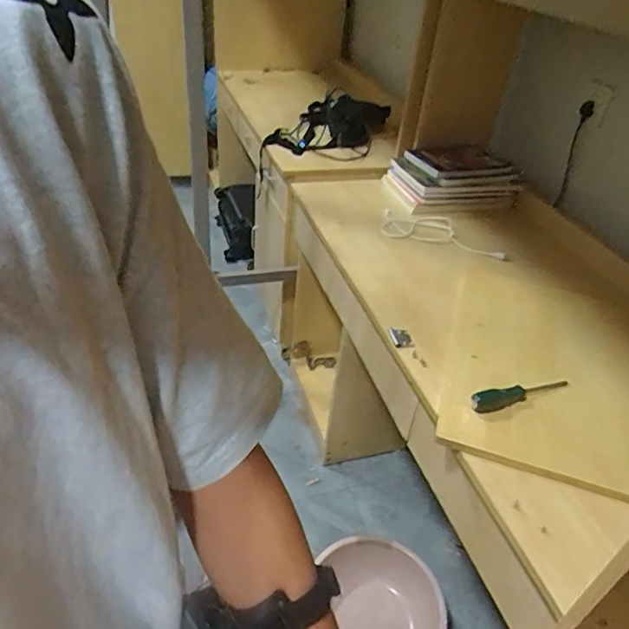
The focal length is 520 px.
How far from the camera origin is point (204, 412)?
12.50 inches

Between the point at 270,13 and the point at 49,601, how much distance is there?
2611mm

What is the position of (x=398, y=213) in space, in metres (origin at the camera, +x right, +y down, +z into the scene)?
(0.211, -0.255, 1.318)

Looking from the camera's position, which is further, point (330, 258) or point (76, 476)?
point (330, 258)

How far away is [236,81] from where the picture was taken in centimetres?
208.3

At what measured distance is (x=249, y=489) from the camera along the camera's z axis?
34.8 centimetres

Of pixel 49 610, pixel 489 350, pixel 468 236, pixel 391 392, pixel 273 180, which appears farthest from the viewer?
pixel 273 180

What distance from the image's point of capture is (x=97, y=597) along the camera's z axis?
0.944 feet

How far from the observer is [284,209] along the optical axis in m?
1.616

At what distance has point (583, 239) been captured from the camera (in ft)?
3.780

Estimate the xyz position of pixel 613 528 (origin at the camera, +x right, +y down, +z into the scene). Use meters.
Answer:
(0.385, 0.274, 0.671)

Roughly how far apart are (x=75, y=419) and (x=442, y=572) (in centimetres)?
135.5

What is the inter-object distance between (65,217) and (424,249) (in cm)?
106.5

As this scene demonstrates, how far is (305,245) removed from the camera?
4.692 ft

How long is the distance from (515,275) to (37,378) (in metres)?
1.071

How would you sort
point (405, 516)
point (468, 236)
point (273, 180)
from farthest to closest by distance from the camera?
point (273, 180), point (405, 516), point (468, 236)

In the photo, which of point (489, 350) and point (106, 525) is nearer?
point (106, 525)

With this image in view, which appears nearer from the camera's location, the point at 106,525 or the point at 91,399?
the point at 91,399

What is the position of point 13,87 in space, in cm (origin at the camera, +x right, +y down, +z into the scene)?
(-10.5, -7.9, 18.2)

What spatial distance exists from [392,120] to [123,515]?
5.926ft

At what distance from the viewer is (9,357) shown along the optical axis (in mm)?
181

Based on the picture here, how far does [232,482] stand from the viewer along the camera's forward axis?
0.348 m

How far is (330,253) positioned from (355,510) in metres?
0.756
